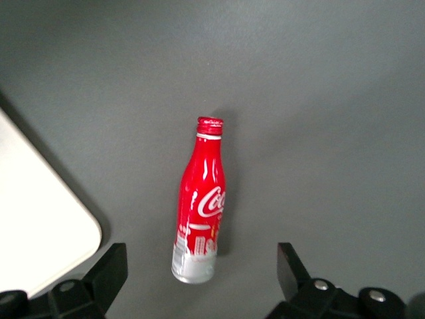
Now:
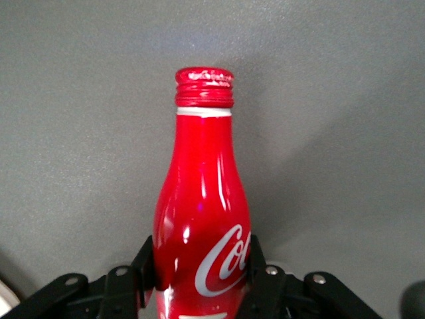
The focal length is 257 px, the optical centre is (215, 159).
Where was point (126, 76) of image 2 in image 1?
[170, 112]
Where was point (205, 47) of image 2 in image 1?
[210, 101]
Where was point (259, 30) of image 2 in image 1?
[237, 96]
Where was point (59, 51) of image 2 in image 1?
[137, 97]
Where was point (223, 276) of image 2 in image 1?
[210, 208]
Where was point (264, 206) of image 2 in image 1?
[234, 182]
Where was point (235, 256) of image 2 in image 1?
[216, 200]
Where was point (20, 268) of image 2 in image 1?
[102, 207]
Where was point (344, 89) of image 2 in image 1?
[277, 127]
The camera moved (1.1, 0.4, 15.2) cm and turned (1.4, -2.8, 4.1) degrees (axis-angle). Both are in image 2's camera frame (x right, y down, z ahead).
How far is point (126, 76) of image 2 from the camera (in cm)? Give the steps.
In image 1: (170, 112)
Lens distortion: small
Without the rotation = (170, 112) rotated by (-1.4, 2.8, -4.1) degrees = (180, 122)
Parallax in x = 180 − 126 = 54 px
Pixels from centre = 180 − 215 = -35 px
Depth = (focal length × move right − pixels from centre × move ahead) / parallax = (257 × 1.1 − (-35) × 15.2) / 54 = (282.7 − (-532)) / 54 = 814.7 / 54 = 15.1 cm
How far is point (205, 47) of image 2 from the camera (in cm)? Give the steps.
In image 1: (210, 101)
Lens distortion: small
Without the rotation = (210, 101) rotated by (-1.4, 2.8, -4.1) degrees = (219, 108)
Parallax in y = 108 − 47 = 61 px
Pixels from centre = 108 − 159 = -51 px
Depth = (focal length × move down − pixels from centre × move ahead) / parallax = (257 × 0.4 − (-51) × 15.2) / 61 = (102.8 − (-775.2)) / 61 = 878 / 61 = 14.4 cm
